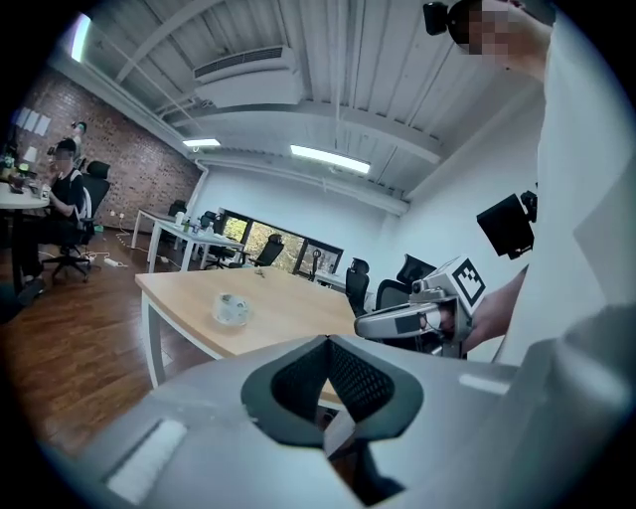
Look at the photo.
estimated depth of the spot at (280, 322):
19.3 inches
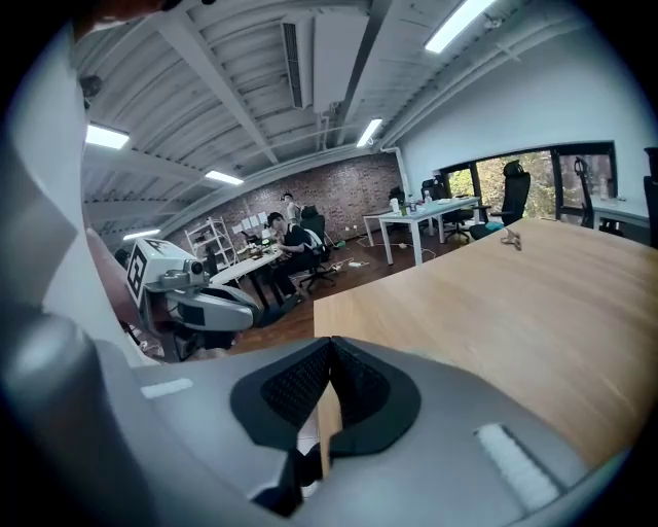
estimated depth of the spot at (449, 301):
11.8 inches
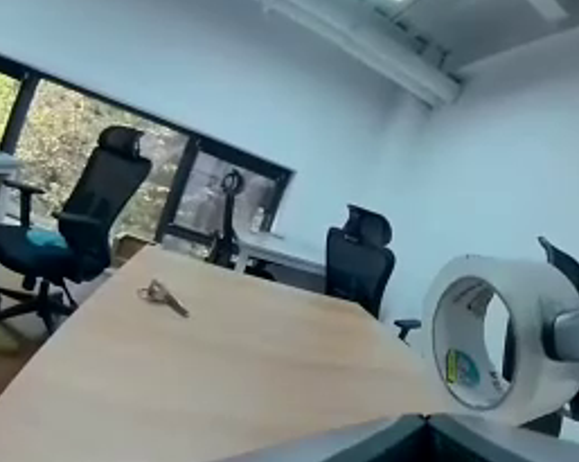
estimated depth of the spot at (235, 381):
21.5 inches
